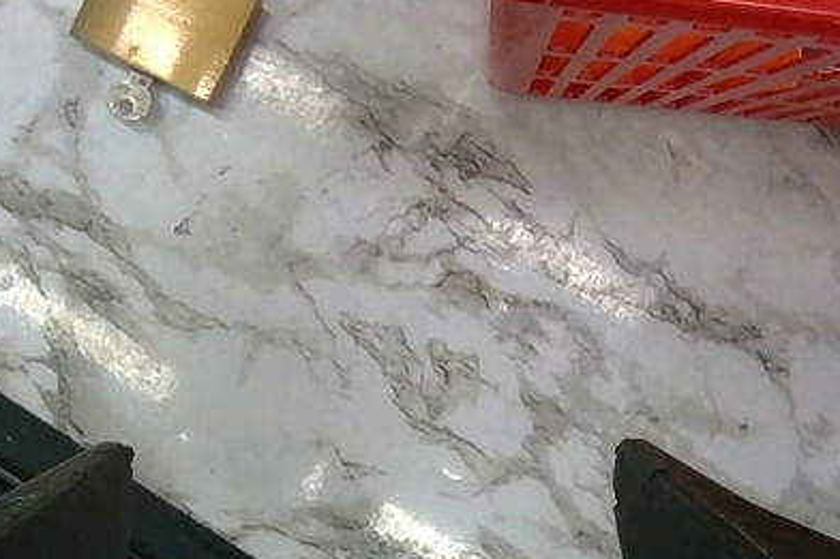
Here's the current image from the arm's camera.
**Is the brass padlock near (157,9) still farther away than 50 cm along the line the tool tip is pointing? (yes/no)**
No

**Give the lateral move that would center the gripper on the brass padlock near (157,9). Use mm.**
For the brass padlock near (157,9): 95 mm to the left.

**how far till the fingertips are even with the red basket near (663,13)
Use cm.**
5.6 cm in the pointing direction.

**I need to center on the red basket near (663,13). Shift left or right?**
Going by the photo, right.

